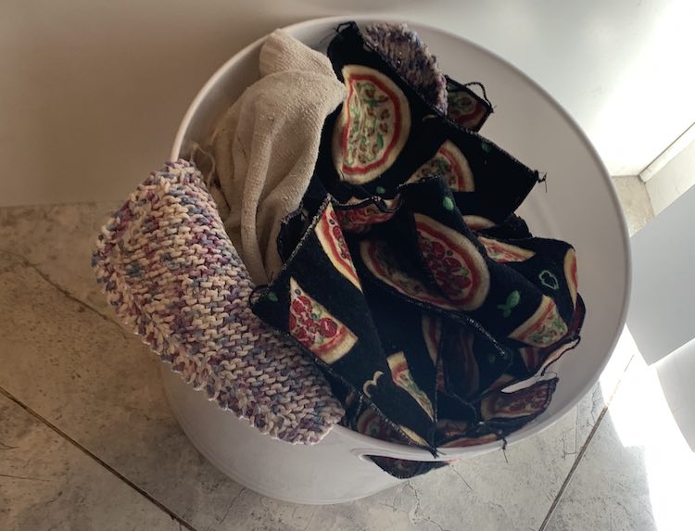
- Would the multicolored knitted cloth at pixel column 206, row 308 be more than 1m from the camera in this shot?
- no
